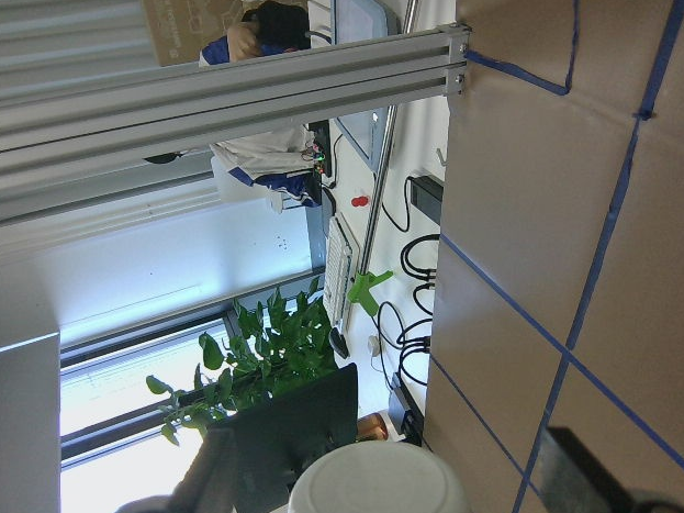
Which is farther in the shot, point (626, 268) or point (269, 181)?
point (269, 181)

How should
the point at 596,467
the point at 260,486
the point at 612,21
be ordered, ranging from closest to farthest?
1. the point at 596,467
2. the point at 612,21
3. the point at 260,486

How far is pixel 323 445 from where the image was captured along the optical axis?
116.6 centimetres

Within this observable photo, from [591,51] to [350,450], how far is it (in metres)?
0.365

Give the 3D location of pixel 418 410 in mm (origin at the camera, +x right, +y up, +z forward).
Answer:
(176, -353, 1169)

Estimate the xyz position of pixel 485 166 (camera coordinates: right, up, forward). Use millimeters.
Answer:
(157, 98, 557)

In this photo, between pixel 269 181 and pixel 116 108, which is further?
pixel 269 181

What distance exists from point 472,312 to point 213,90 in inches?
16.81

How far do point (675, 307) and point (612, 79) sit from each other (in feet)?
0.590

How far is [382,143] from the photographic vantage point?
0.875 metres

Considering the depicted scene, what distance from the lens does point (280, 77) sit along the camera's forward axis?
460 mm

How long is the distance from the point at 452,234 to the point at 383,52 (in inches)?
10.43

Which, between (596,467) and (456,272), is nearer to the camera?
(596,467)

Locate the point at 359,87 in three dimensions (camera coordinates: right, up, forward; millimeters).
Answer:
(17, 163, 492)

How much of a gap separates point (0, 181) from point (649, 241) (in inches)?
20.33

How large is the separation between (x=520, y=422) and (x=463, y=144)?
0.352m

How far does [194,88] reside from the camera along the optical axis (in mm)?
434

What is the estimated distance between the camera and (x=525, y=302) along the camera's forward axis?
56.2cm

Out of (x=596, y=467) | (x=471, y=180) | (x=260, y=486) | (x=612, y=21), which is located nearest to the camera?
(x=596, y=467)

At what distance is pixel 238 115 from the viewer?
1.506 feet

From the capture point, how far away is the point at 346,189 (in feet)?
3.956

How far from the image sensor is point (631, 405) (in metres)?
0.458

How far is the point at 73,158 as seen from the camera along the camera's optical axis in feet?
1.395
